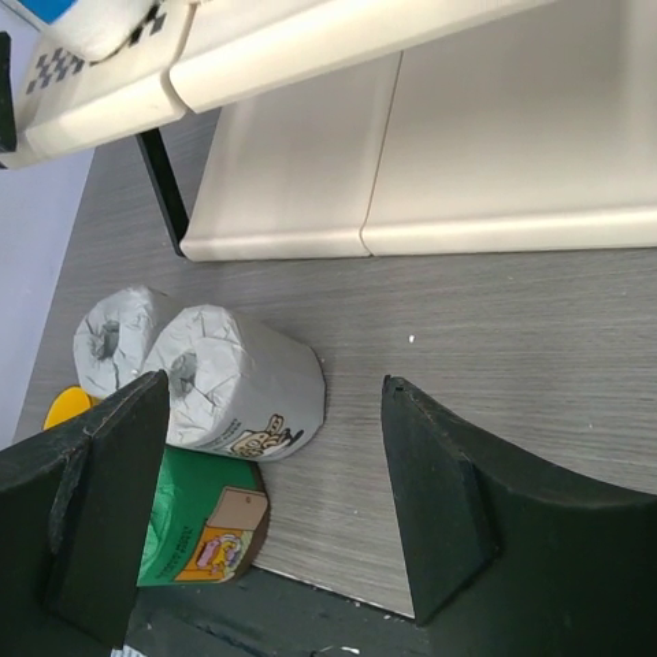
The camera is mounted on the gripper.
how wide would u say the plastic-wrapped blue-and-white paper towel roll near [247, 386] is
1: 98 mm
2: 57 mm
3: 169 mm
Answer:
1
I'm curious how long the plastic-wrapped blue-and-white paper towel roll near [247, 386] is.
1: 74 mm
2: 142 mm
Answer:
2
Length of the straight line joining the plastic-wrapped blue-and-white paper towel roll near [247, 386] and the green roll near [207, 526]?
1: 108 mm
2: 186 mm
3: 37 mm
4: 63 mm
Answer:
1
